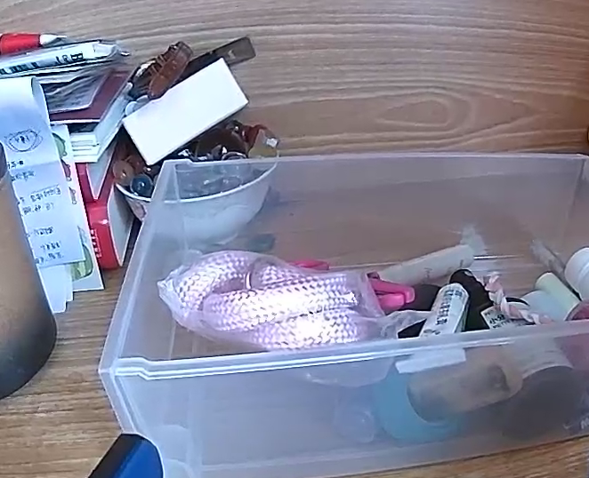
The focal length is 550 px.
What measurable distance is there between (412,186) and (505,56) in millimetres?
178

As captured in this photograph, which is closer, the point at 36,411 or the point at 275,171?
the point at 36,411

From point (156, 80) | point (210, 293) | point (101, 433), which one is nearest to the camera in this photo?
point (210, 293)

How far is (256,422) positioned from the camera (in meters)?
0.18

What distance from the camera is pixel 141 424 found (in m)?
0.17

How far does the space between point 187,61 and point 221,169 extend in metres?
0.08

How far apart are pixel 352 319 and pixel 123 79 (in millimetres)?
240

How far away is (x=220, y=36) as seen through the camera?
0.37 meters

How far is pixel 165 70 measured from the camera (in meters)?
0.30

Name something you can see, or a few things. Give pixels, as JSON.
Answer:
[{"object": "clear bin", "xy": [289, 417]}]

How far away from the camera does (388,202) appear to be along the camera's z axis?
0.32m

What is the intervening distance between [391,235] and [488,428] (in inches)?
6.09

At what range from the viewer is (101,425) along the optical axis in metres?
0.24

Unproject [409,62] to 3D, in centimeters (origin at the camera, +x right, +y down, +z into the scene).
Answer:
(8.4, -13.6, 39.5)

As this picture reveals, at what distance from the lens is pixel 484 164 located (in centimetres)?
30.5

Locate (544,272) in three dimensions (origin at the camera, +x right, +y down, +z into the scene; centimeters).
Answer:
(15.7, 1.9, 32.0)

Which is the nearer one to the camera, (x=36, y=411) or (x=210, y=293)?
(x=210, y=293)

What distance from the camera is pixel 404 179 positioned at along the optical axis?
1.005 feet
